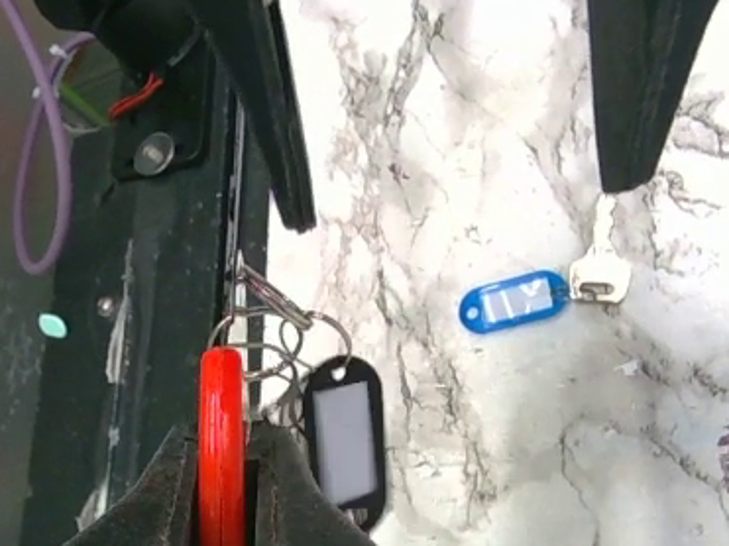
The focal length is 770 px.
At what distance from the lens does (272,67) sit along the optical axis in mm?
149

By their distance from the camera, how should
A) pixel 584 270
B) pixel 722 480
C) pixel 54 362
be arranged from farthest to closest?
pixel 54 362, pixel 584 270, pixel 722 480

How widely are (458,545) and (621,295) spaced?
5.01 inches

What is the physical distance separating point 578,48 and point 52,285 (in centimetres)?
33.6

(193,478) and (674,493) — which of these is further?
(674,493)

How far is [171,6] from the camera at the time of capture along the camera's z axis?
474 mm

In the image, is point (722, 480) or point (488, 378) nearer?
point (722, 480)

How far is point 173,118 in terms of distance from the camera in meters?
0.486

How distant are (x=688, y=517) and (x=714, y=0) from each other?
215 mm

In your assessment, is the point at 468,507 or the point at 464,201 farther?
the point at 464,201

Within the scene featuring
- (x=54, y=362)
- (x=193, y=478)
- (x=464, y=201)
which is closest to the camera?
(x=193, y=478)

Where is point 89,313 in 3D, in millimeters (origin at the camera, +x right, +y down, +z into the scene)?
(-169, 24, 459)

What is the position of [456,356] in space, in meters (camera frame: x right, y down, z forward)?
(0.042, 0.039, 0.361)

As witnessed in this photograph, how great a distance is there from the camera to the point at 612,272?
34.8 cm

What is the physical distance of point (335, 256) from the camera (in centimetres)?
40.8

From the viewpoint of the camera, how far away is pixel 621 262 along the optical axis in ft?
1.144

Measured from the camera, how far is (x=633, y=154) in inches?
6.74

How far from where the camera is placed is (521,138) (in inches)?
15.43

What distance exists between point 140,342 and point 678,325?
0.279 m

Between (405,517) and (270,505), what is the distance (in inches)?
10.18

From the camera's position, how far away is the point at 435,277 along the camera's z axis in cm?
38.0

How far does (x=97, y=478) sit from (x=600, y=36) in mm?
347

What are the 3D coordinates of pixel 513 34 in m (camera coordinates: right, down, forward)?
(0.075, -0.121, 0.417)
